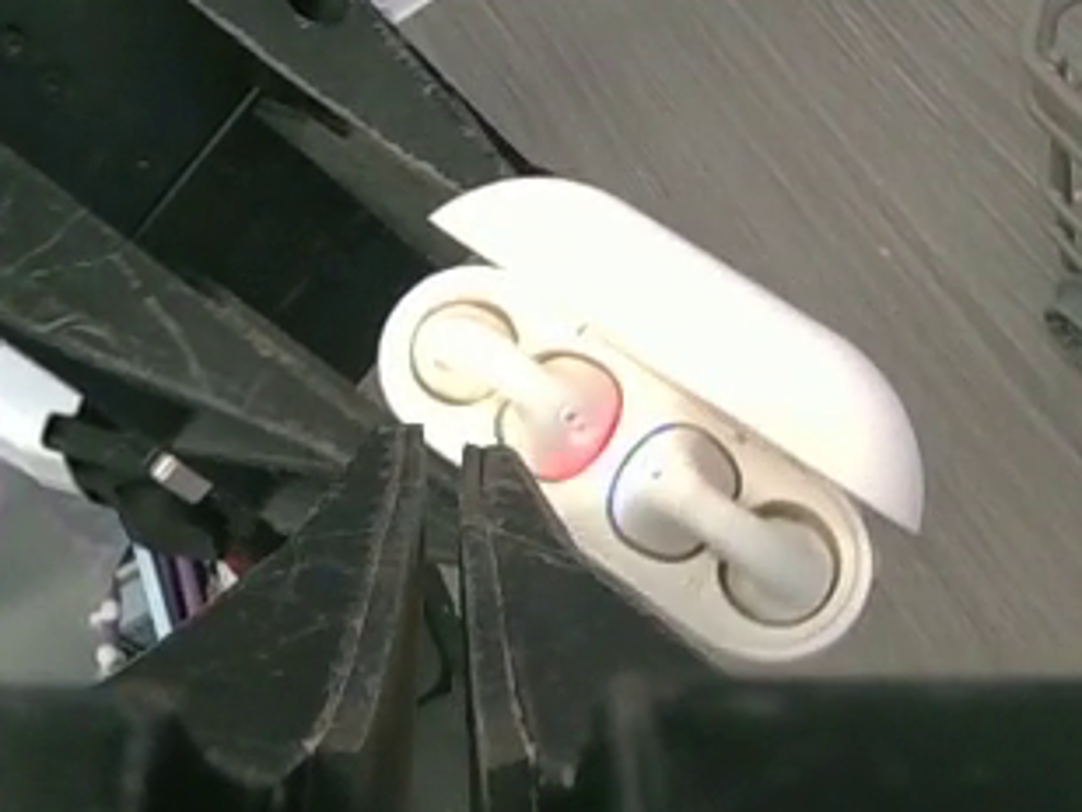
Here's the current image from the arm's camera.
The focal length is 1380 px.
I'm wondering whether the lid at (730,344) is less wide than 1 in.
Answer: yes
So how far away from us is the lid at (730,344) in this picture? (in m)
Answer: 0.147 m
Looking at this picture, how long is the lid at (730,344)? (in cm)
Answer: 5.7 cm
